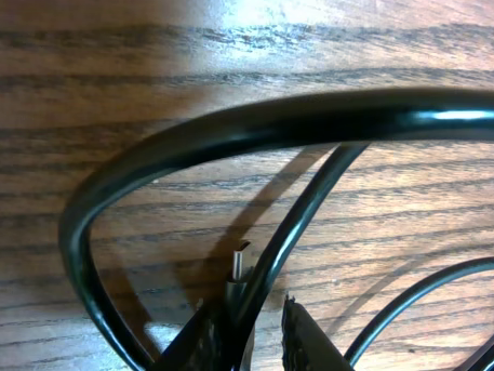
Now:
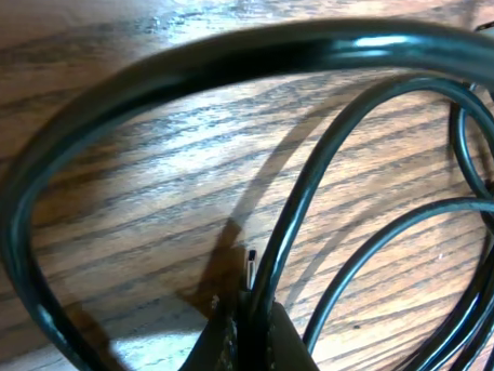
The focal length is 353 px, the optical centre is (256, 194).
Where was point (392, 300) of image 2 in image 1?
[450, 334]
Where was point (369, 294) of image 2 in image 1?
[431, 323]
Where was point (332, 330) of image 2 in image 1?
[390, 347]
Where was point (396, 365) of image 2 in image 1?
out of view
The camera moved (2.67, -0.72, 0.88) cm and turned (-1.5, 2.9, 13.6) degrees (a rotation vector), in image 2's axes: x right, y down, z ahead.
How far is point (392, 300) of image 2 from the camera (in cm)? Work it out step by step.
In image 1: (450, 334)
Lens distortion: small
With the camera's turn undone = (450, 334) rotated by (1.5, -2.9, -13.6) degrees = (451, 274)
Disparity in x = 451 - 392 = 59 px
Pixels from centre = 451 - 256 = 195 px
Depth = (focal length · move right - pixels from centre · move ahead) / disparity = (353 · 2.67 - 195 · 0.88) / 59 = (942.51 - 171.6) / 59 = 770.91 / 59 = 13.1 cm
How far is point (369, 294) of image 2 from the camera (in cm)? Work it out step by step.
In image 1: (431, 323)
Lens distortion: small
With the camera's turn undone = (431, 323) rotated by (1.5, -2.9, -13.6) degrees = (431, 269)
Disparity in x = 431 - 369 = 62 px
Pixels from centre = 431 - 256 = 175 px
Depth = (focal length · move right - pixels from centre · move ahead) / disparity = (353 · 2.67 - 175 · 0.88) / 62 = (942.51 - 154) / 62 = 788.51 / 62 = 12.7 cm
